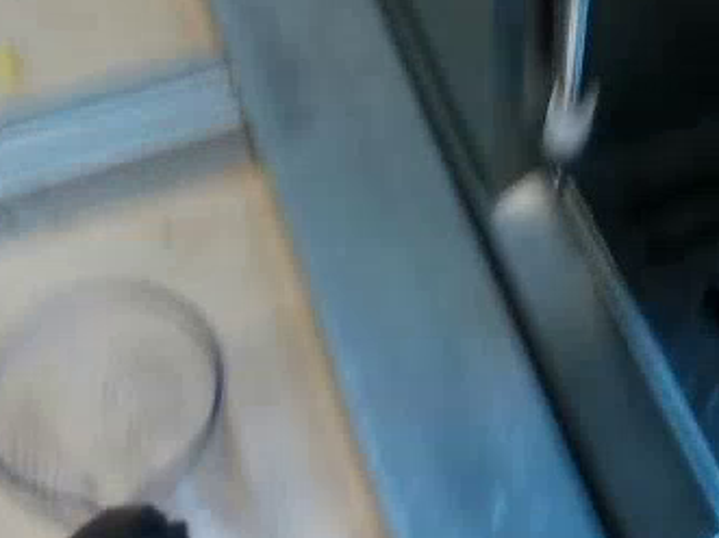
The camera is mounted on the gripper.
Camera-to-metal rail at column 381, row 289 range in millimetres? About 374mm.
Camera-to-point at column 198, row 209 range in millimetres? About 455mm.
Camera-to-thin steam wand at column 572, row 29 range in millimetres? About 325mm.
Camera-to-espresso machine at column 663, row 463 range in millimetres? About 336mm.
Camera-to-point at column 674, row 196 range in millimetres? About 374mm.
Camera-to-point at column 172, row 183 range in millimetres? About 455mm.
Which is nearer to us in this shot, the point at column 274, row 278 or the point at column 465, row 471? The point at column 465, row 471.
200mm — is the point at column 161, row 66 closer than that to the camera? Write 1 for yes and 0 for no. 0
